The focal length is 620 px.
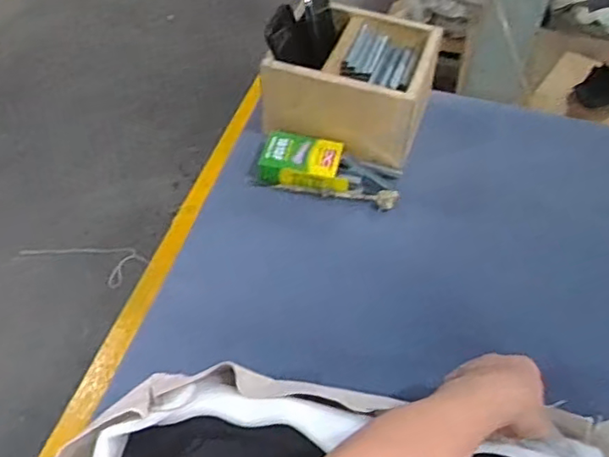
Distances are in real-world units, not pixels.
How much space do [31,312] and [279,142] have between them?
1089 millimetres

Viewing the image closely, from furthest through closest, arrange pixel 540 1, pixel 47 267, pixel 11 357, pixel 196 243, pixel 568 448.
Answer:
pixel 47 267
pixel 11 357
pixel 540 1
pixel 196 243
pixel 568 448

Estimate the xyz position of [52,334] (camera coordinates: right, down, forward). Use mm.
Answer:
(-656, 276, 1609)

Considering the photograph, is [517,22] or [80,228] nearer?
[517,22]

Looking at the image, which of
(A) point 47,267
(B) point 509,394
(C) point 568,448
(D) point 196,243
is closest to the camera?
(B) point 509,394

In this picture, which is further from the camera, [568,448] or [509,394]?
[568,448]

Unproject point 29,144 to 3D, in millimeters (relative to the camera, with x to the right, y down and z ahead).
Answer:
(-899, -275, 2025)

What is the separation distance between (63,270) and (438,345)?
48.27 inches

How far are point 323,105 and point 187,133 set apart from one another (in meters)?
1.309

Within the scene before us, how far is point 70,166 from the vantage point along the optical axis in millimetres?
1964

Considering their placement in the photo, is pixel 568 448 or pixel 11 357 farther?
pixel 11 357

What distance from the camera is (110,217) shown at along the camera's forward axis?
1824mm

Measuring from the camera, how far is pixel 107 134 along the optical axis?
2.069m

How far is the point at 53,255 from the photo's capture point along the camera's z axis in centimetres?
175.0

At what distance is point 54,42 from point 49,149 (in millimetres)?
656

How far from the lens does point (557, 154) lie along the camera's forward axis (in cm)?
91.8

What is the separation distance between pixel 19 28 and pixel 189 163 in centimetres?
105.4

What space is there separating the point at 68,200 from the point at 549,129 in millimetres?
1438

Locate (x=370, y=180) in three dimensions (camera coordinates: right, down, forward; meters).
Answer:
(0.094, -0.068, 0.879)

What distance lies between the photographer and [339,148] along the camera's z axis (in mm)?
891

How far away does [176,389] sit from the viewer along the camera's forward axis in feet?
1.975

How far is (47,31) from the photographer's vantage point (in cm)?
248.7

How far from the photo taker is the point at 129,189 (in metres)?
1.888
